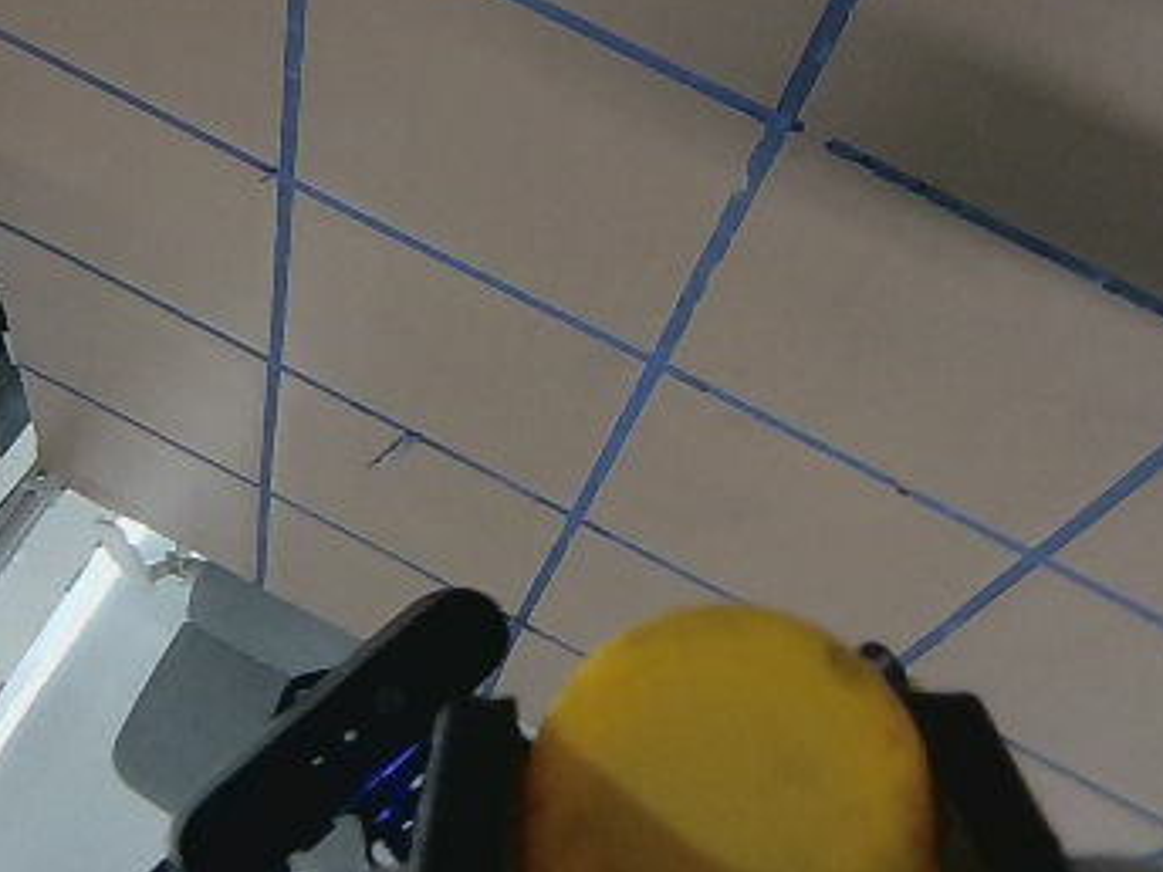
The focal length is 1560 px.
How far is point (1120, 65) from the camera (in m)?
0.589
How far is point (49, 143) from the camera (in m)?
0.997
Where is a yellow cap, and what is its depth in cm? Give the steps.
Location: (728, 836)
Edge pixels: (525, 821), (931, 821)
Size in pixels = 931 - 525 = 406 px
Actual size ≈ 3.6 cm
Depth = focal length · actual size / size in pixels = 1560 · 3.6 / 406 = 13.8 cm
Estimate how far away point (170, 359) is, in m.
1.184
